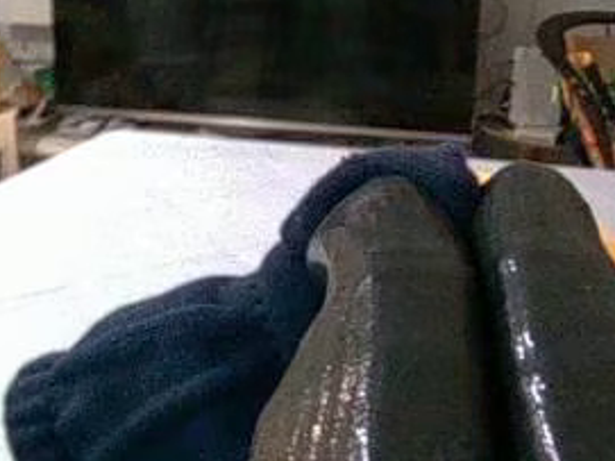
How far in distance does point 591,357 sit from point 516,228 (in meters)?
0.020

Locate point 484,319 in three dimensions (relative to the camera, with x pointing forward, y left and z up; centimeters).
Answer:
(7.4, -1.4, -0.7)

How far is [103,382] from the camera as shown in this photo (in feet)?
0.423

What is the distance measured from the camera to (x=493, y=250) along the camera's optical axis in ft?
0.266

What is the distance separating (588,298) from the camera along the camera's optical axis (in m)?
0.071

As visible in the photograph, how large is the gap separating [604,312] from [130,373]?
0.247 feet

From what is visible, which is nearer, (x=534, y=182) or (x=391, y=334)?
(x=391, y=334)

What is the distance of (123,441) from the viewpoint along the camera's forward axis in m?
0.123

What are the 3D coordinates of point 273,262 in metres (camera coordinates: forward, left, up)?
(0.120, 0.004, -0.004)

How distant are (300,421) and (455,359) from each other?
1.2 centimetres

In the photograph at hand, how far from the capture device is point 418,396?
0.062m

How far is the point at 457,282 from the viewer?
0.248 ft

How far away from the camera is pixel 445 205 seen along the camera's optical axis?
0.308 feet

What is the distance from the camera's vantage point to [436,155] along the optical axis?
106 millimetres

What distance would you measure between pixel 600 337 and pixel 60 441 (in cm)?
8.8

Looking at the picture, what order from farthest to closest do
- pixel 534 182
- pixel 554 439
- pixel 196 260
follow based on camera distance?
pixel 196 260
pixel 534 182
pixel 554 439

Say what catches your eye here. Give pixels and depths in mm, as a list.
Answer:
- navy cloth (191, 428): 120 mm
